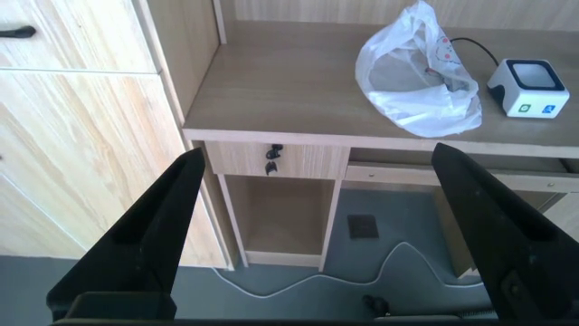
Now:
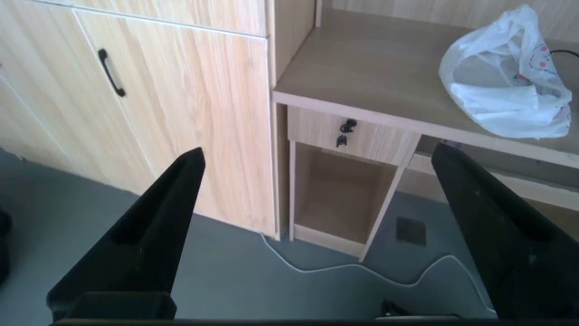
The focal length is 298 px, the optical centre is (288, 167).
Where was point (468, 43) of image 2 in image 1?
[377, 44]
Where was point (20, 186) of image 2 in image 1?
out of view
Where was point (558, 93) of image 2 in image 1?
[466, 85]
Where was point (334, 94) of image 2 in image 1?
[252, 120]
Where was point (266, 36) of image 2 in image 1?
[157, 72]
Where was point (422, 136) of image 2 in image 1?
[352, 148]
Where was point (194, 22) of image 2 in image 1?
[62, 66]
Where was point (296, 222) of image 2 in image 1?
[246, 249]
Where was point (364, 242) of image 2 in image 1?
[319, 253]
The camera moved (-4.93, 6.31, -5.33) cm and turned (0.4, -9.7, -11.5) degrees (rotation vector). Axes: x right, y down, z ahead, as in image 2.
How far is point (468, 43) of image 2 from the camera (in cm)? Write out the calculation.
Match in image 1: (377, 44)
Lens distortion: small
Corrected for the turn = (377, 44) rotated by (-0.4, 9.7, 11.5) degrees = (460, 64)
Disparity in y = 64 - 43 = 21 px
Pixels from centre = 64 - 167 = -103 px
Depth = (focal length * move down - pixels from centre * move ahead) / disparity = (298 * 6.31 - (-103) * (-5.33)) / 21 = (1880.38 - 548.99) / 21 = 1331.39 / 21 = 63.4 cm
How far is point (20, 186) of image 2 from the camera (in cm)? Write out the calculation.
Match in image 1: out of view, so can't triangulate
Depth ~ 123.1 cm
